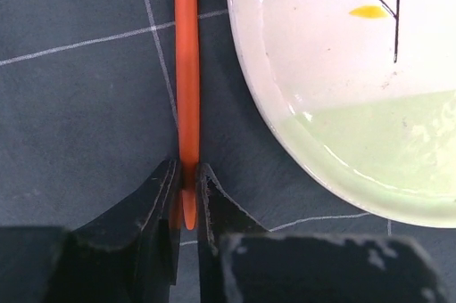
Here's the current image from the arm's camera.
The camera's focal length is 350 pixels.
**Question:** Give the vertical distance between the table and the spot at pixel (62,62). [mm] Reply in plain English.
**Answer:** Relative to the table, the height of the spot at pixel (62,62) is 0 mm.

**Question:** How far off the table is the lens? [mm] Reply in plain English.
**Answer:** The camera is 133 mm above the table.

